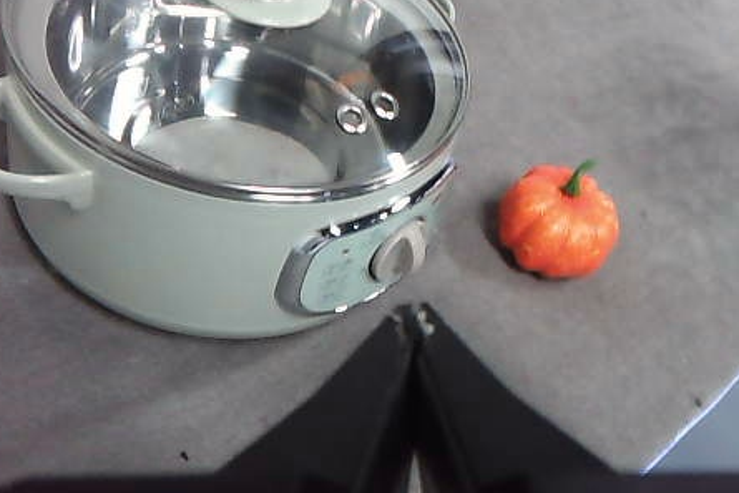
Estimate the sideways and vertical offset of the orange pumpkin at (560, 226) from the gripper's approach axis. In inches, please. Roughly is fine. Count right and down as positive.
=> (+4, +5)
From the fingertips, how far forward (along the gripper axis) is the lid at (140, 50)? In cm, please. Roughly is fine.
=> 33
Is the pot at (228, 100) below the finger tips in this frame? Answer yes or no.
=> No
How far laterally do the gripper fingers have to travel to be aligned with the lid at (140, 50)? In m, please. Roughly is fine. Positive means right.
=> -0.16
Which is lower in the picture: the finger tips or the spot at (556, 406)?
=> The spot at (556, 406)
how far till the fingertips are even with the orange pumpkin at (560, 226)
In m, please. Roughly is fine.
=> 0.34
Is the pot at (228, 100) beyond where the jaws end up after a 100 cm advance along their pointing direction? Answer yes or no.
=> No
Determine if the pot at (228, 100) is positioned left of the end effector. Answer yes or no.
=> Yes
